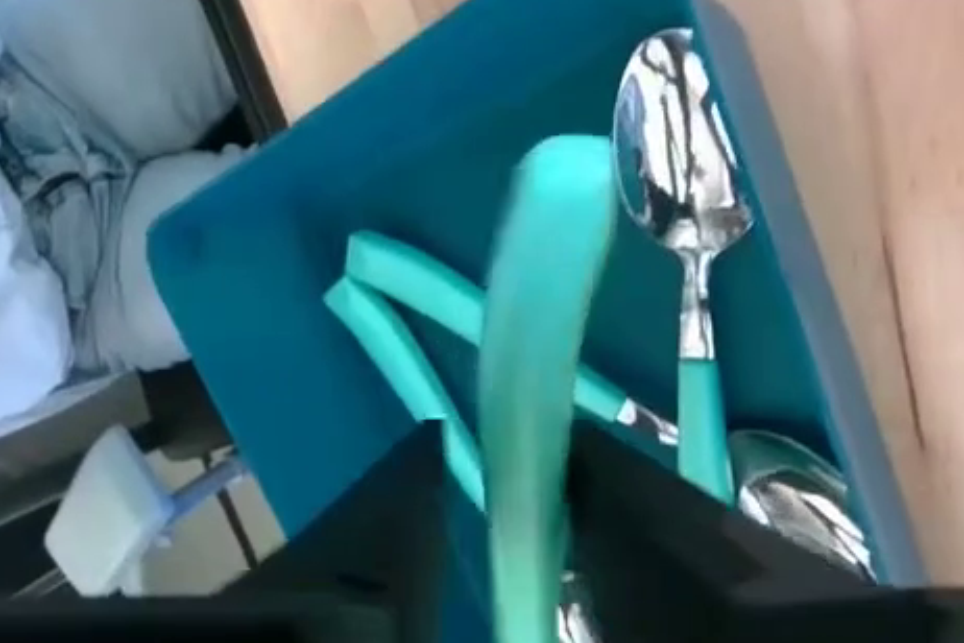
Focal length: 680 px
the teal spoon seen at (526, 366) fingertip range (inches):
0.7
